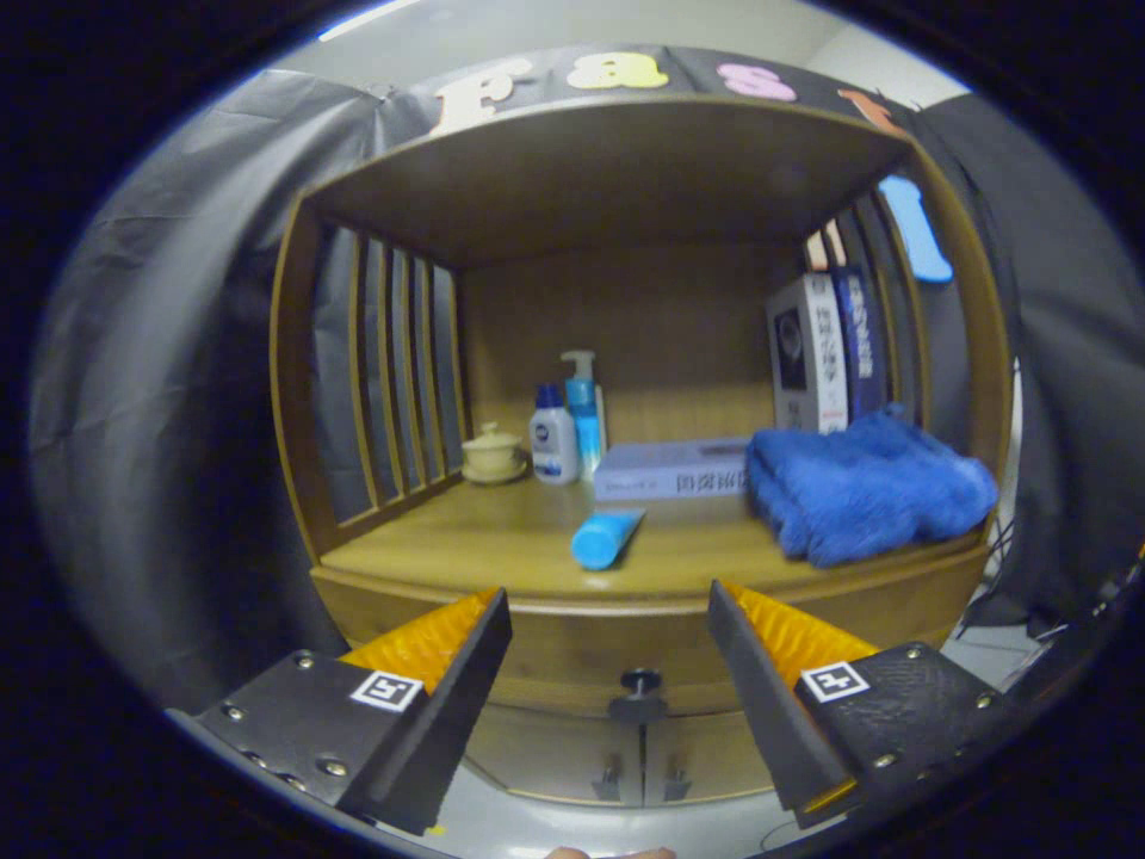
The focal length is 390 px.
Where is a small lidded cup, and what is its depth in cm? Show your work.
Location: (493, 453)
Edges: (463, 452), (525, 452)
Size in pixels = 525 - 463 = 62 px
Real size ~ 8.0 cm
Depth = focal length * real size / size in pixels = 390 * 8.0 / 62 = 50.3 cm
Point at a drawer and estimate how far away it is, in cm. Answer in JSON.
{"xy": [601, 650], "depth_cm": 20.2}
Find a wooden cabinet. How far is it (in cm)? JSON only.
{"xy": [625, 358], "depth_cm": 52.5}
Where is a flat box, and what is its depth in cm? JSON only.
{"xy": [670, 468], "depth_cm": 38.0}
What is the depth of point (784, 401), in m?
0.462
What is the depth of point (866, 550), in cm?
18.4
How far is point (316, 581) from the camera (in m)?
0.229
